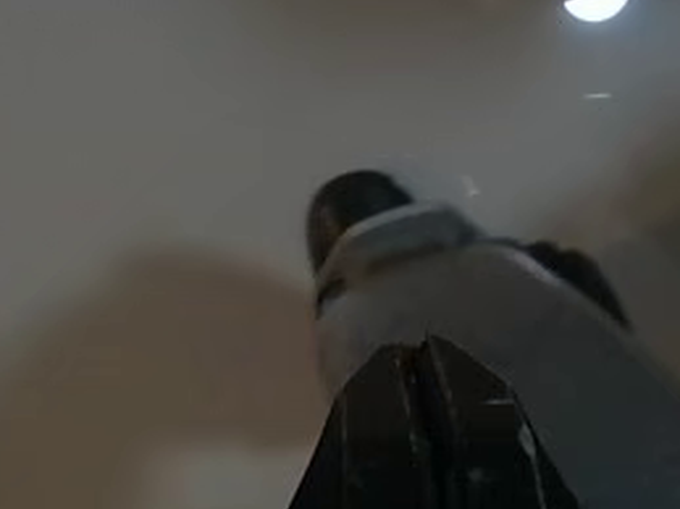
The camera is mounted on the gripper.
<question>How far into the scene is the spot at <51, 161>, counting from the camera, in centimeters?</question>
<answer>60.4cm.</answer>
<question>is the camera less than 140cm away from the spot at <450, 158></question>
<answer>Yes.</answer>
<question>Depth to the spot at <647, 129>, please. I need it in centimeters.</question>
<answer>62.2cm.</answer>
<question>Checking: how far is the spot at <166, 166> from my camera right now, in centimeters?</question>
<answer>60.9cm.</answer>
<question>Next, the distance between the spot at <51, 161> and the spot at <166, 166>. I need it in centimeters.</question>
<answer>6.6cm.</answer>
